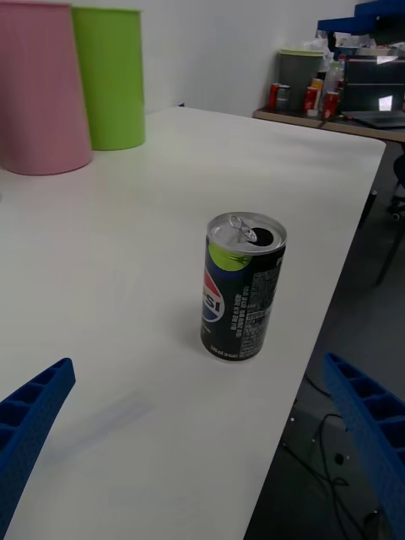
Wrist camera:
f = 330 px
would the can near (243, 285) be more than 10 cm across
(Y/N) N
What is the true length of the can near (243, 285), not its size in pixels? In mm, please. 112
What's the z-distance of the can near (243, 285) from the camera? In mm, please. 211
